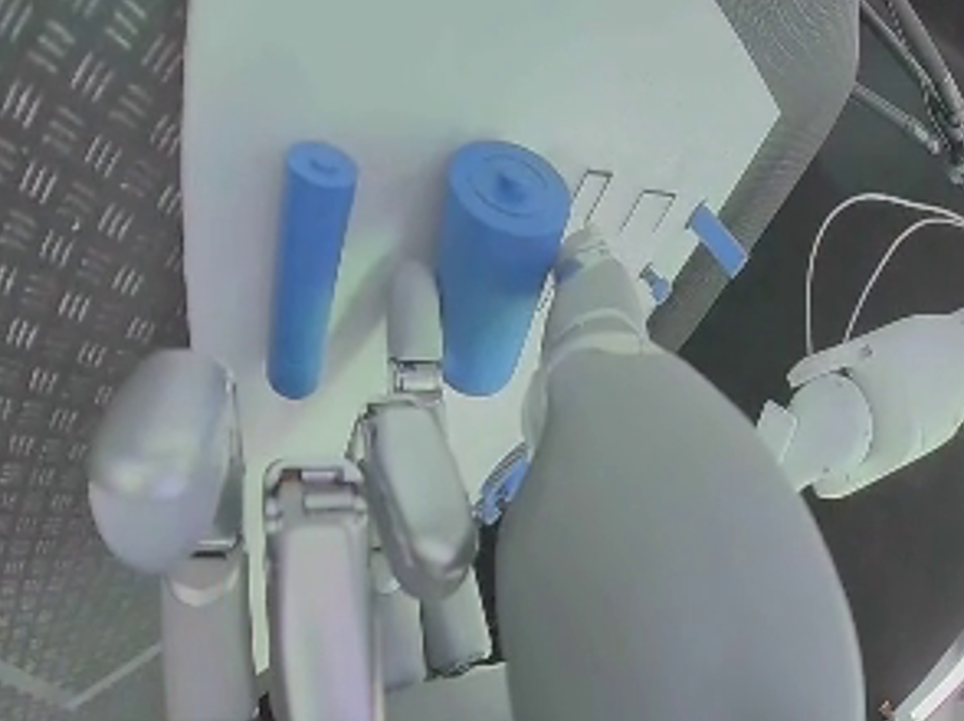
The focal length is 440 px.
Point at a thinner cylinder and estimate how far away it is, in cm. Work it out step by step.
Position in the image: (316, 267)
Opposite edges: (284, 393), (325, 144)
Size in the image = √((325 - 284)² + (393 - 144)²) = 252 px
Physical size ≈ 4.9 cm
Depth = focal length · physical size / size in the image = 440 · 4.9 / 252 = 8.6 cm
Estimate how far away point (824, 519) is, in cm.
87.3
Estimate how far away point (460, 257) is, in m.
0.114
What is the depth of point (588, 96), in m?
0.129
